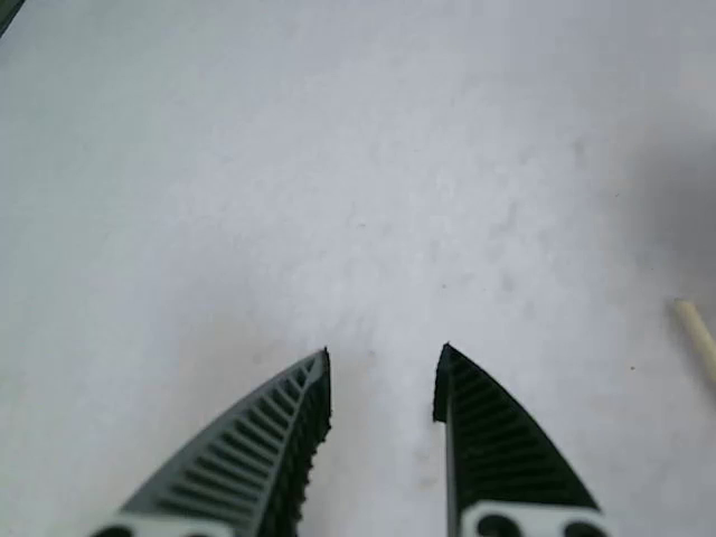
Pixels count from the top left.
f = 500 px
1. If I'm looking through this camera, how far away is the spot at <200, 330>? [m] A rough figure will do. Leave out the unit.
0.22
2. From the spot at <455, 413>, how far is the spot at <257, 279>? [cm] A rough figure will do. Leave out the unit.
14
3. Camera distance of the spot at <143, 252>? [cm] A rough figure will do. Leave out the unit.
25
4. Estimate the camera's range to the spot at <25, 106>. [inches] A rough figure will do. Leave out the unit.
13
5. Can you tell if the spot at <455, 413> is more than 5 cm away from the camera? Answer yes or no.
yes
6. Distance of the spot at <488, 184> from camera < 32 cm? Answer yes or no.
yes
